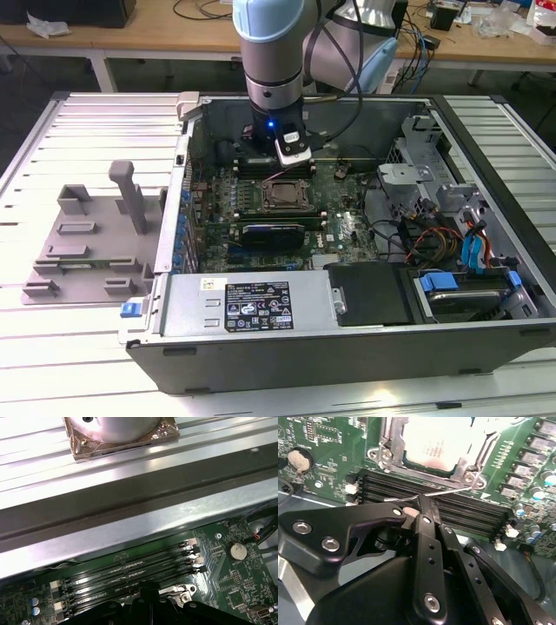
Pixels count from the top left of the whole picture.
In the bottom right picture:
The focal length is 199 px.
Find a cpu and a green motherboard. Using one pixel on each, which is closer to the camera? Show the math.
Cpu: at (440, 440), depth ≈ 14.4 cm
Green motherboard: at (327, 438), depth ≈ 16.7 cm
Compare the depths: 14.4 < 16.7
Closer to the camera: cpu
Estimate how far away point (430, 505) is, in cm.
14.6
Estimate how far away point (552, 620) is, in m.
0.08
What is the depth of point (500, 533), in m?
0.19
